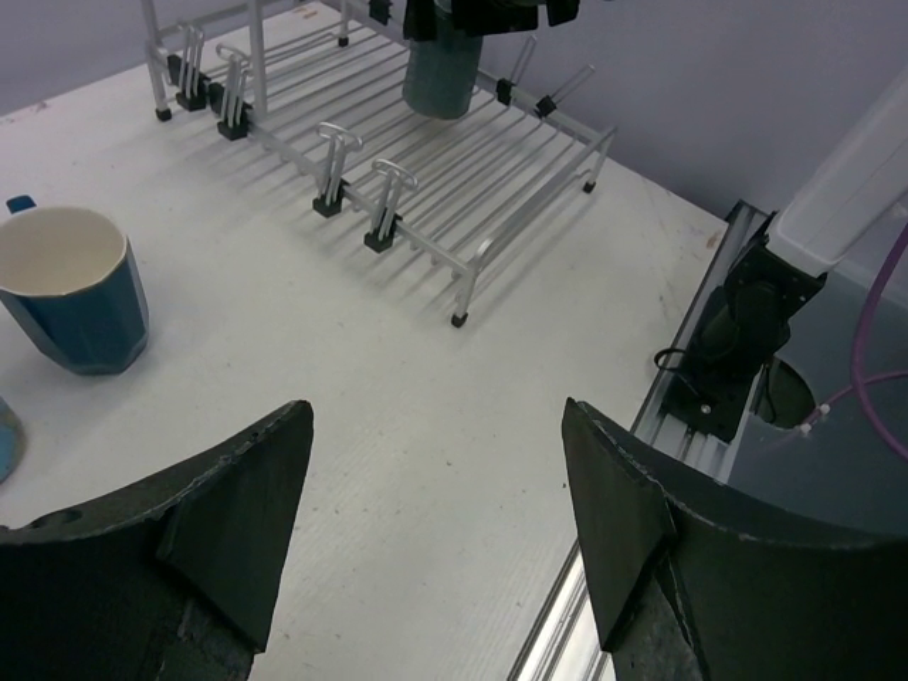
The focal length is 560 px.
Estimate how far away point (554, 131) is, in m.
0.767
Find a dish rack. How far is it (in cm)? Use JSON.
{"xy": [451, 187], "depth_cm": 64.6}
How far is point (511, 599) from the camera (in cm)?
39.3
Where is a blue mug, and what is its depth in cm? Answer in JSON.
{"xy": [71, 287], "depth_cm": 33.9}
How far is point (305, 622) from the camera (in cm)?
35.7
